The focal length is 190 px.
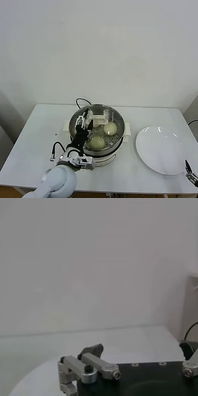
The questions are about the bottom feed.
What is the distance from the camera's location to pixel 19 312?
787 millimetres

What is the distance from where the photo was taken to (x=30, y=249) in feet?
2.41

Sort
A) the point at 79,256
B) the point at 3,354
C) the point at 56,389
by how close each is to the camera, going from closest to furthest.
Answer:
1. the point at 56,389
2. the point at 3,354
3. the point at 79,256

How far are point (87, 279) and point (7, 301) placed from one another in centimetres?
31.2

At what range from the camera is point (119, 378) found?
5.70 inches

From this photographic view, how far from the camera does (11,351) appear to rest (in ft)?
2.19

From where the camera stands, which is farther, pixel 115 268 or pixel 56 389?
pixel 115 268

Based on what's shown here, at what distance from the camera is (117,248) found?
0.72 metres

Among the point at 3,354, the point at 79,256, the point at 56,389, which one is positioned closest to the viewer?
the point at 56,389

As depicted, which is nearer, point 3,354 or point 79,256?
point 3,354

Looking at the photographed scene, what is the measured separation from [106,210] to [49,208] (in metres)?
0.20

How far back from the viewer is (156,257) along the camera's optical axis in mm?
723

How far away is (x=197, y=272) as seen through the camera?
0.70 metres

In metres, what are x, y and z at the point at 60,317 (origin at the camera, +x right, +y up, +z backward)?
(-0.150, -0.084, -0.791)

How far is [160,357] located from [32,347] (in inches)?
16.88

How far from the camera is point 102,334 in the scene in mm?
749

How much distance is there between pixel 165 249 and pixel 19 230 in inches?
20.98

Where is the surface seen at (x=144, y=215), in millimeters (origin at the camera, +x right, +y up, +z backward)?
(168, 302, -690)

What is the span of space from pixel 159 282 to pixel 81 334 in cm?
37.4

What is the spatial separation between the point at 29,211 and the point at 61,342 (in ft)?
1.53

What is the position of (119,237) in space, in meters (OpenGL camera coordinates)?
(0.078, 0.222, -0.711)

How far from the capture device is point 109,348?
0.62 meters
